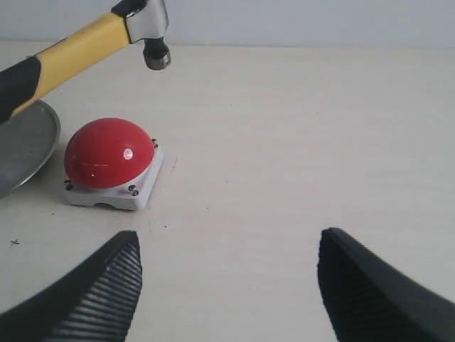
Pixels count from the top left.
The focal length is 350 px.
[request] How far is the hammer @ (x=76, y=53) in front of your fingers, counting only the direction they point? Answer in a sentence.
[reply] Only counting the approach direction, the hammer @ (x=76, y=53) is forward of the fingertip plane by 142mm.
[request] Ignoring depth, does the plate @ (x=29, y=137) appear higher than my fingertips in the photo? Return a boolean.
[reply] True.
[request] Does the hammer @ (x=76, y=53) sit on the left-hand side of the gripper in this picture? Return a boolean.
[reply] True
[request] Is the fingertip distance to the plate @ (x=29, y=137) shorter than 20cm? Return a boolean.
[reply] False
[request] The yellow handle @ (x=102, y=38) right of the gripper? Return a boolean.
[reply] False
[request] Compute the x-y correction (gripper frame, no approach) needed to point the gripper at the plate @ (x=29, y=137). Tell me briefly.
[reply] Go 251mm to the left and 61mm down.
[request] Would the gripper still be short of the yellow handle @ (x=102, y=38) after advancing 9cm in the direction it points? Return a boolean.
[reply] True
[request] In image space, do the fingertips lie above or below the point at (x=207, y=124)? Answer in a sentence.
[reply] The fingertips appear below the point at (x=207, y=124) in the shot.
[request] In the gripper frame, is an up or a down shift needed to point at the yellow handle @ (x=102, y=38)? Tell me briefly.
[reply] It's up in the gripper's frame.
